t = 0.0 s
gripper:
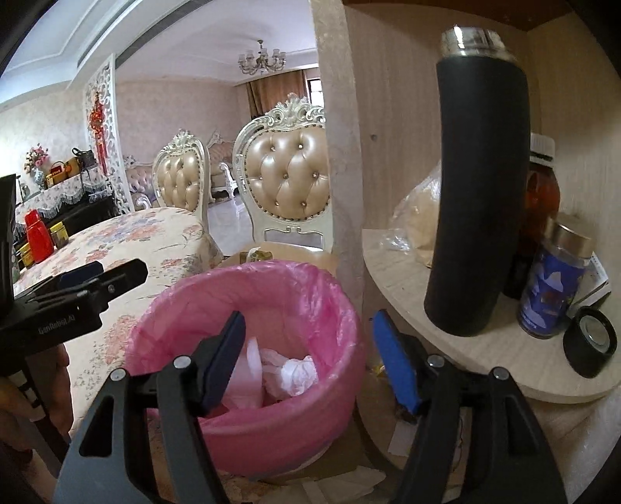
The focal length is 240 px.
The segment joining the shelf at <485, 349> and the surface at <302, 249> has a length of 79.9 cm.
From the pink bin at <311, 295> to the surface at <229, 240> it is 262.3 cm.
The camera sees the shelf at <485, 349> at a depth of 13.8 cm.
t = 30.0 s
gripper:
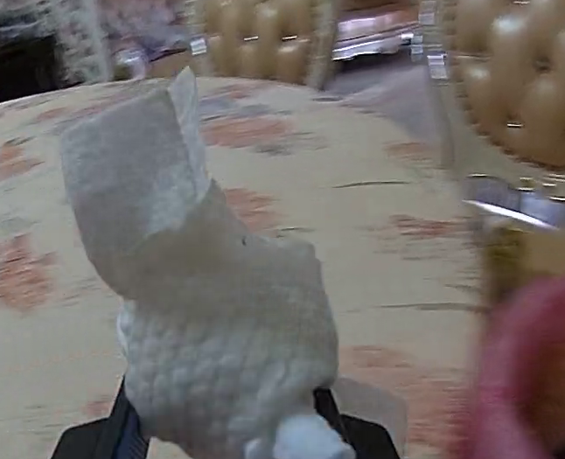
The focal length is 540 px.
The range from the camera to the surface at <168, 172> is 10.4 cm.
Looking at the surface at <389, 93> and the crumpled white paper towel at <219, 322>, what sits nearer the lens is the crumpled white paper towel at <219, 322>.
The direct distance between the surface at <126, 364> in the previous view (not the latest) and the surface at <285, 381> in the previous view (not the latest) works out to 20.1 cm.
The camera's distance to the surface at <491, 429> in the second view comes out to 20.8 cm.
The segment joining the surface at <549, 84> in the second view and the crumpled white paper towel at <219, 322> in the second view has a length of 92.7 cm.
